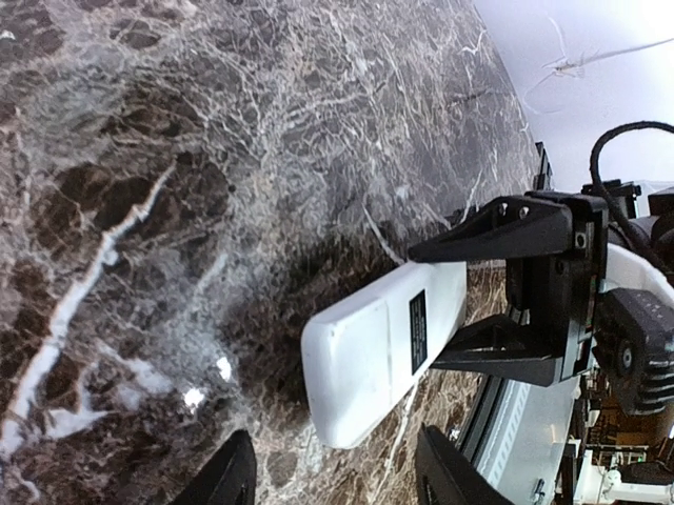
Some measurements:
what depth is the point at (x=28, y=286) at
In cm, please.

Somewhere near 7.6 cm.

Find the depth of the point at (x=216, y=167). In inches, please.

The camera is 4.9 in from the point at (x=216, y=167).

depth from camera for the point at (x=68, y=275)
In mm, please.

That's 85 mm.

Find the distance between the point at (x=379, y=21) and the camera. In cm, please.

Estimated at 21.8 cm.

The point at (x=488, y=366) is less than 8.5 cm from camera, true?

No

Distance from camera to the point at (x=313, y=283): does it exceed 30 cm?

No

